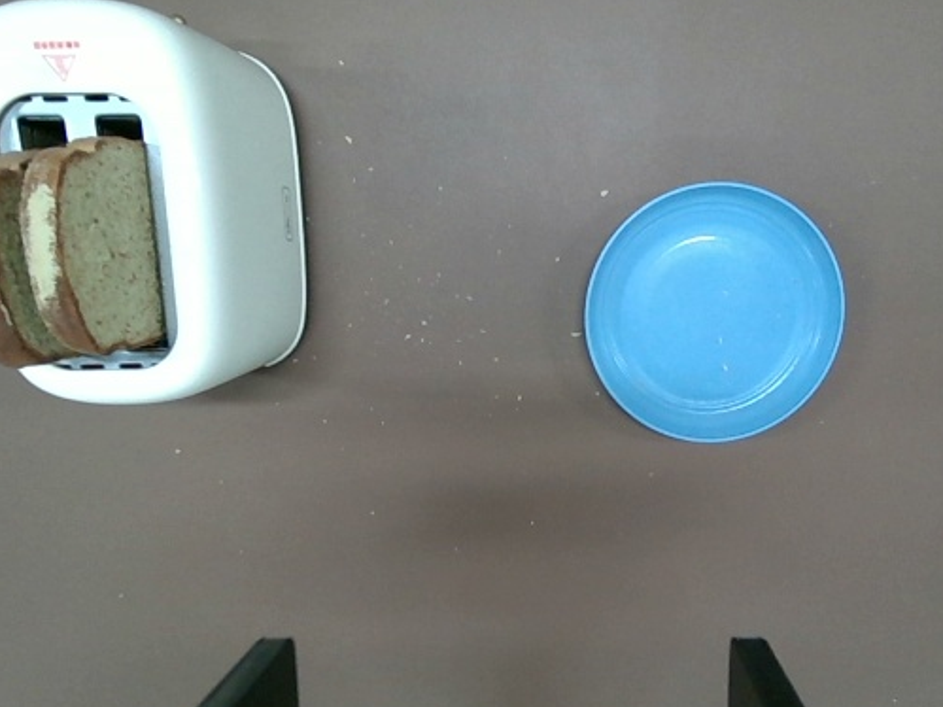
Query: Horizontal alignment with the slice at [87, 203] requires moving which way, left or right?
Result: It's left for the slice at [87, 203].
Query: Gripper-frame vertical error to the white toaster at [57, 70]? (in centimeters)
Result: It's 20.4 centimeters up.
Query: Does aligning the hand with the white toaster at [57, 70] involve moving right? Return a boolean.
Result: False
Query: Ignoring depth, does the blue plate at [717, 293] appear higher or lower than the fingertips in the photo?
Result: The blue plate at [717, 293] is higher in the photo.
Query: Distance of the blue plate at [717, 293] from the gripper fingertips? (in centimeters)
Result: That's about 44.5 centimeters.
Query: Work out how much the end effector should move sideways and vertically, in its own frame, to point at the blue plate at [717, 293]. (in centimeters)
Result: Shift 13.0 centimeters right and 9.1 centimeters up.
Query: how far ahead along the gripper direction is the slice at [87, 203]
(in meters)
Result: Approx. 0.198 meters.
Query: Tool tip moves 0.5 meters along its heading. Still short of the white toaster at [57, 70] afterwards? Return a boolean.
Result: False
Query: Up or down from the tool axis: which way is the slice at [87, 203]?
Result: You'd move up.
